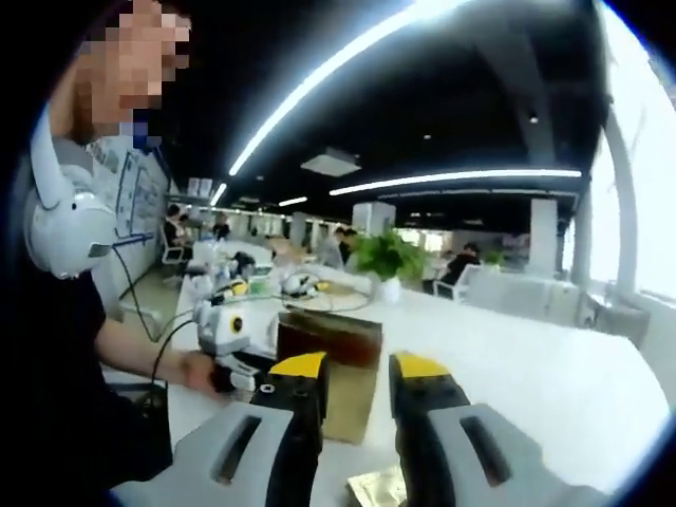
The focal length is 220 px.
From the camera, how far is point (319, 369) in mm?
93

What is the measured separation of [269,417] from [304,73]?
2789 millimetres

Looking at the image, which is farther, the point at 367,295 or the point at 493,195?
the point at 493,195

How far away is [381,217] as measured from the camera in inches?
210.57

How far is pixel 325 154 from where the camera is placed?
3598 mm

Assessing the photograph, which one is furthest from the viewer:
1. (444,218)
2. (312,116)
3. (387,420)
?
(444,218)

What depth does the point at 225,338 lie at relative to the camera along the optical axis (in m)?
0.252

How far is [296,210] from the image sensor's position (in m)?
5.366

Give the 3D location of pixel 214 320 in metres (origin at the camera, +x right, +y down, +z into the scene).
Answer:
(-0.188, 0.089, 0.247)

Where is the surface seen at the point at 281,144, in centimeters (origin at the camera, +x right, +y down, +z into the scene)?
(-134.4, -198.9, 355.3)

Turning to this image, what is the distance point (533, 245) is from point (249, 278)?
5384 mm

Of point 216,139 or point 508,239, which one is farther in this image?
point 508,239

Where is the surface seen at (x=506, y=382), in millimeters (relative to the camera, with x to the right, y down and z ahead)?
(325, 279, 343)

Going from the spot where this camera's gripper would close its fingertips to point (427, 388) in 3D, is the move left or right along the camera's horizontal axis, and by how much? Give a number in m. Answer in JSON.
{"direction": "right", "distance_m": 0.018}

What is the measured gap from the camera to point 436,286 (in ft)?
9.353

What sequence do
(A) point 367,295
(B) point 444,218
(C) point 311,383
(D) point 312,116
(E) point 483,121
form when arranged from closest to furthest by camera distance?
(C) point 311,383
(A) point 367,295
(E) point 483,121
(D) point 312,116
(B) point 444,218

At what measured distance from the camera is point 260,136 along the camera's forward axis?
2.818m

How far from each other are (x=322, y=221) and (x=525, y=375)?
5286 mm

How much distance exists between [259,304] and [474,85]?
2.804 m

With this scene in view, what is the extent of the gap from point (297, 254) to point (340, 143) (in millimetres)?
2679

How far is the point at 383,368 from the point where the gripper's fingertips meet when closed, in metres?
0.366

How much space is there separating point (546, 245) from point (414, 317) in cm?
495.2

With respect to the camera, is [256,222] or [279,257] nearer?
[279,257]

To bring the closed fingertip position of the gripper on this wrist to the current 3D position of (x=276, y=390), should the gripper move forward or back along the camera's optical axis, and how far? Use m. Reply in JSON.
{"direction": "back", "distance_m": 0.055}

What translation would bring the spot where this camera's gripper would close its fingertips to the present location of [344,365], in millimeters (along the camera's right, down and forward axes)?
(-23, 60, 83)

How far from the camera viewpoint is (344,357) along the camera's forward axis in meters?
0.212

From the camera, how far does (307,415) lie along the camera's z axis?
0.198 feet
